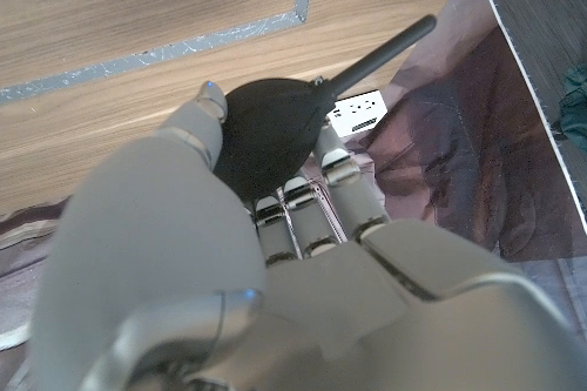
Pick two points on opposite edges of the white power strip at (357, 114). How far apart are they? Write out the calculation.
Actual size ~ 6.9 cm
Endpoints: (352, 96), (362, 130)
Apparent size = sqrt((362 - 352)**2 + (130 - 96)**2) = 35 px
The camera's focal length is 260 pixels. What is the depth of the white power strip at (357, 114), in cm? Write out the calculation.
Depth = focal length * actual size / apparent size = 260 * 6.9 / 35 = 51.3 cm
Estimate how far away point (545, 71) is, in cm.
115.8
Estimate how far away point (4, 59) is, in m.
0.247
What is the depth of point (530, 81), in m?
0.478
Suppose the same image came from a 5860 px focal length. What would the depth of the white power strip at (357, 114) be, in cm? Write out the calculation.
Depth = focal length * actual size / apparent size = 5860 * 6.9 / 35 = 1155.3 cm
